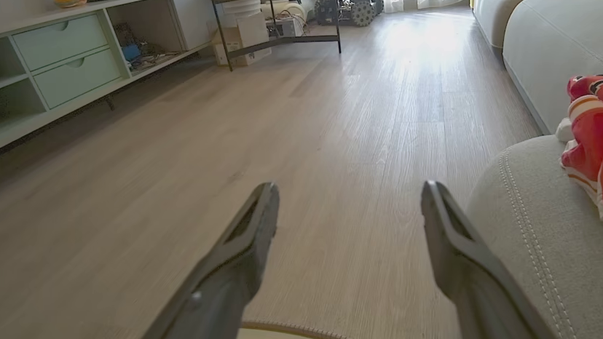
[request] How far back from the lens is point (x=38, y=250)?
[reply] It's 1.078 meters away.
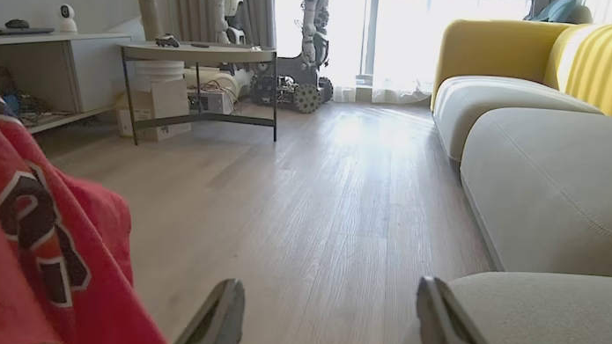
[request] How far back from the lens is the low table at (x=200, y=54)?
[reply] It's 2.164 meters away.
